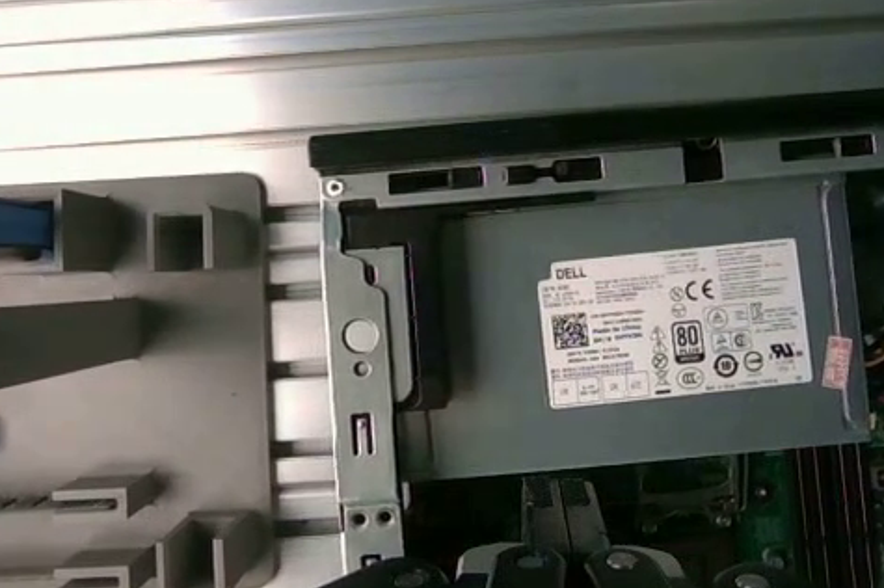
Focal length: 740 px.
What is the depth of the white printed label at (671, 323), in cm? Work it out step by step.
Physical size ≈ 7.7 cm
Edge pixels: (544, 337), (803, 310)
Size in the image = sqrt((803 - 544)^2 + (337 - 310)^2) = 260 px
Depth = focal length * physical size / size in the image = 740 * 7.7 / 260 = 21.9 cm
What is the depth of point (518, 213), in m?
0.22
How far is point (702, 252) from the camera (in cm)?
21.7
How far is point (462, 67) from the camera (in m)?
0.38
